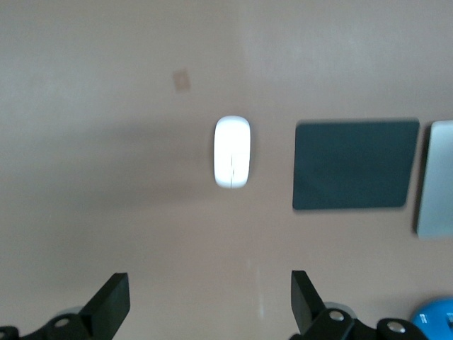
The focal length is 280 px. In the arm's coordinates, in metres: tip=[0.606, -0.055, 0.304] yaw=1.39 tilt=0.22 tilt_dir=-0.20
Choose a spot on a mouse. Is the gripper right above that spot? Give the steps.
Mouse: at (232, 152)
Going straight down, the gripper lands at: (222, 155)
Error right in the picture ≈ 0.016 m
Error up in the picture ≈ 0.005 m
Picture right, in the arm's axes = (cos(yaw), sin(yaw)) = (cos(1.39), sin(1.39)) = (0.180, 0.984)
Picture up, in the arm's axes = (-sin(yaw), cos(yaw)) = (-0.984, 0.180)
Move = error right × picture right + error up × picture up = 0.016 × (0.180, 0.984) + 0.005 × (-0.984, 0.180) = (-0.002, 0.017) m
New position = tip + move = (0.606, -0.055) + (-0.002, 0.017) = (0.604, -0.038) m
Distance to move = √((-0.002)² + 0.017²) = 0.017 m
Lined up (within 0.02 m)? 0.017 < 0.02, so yes
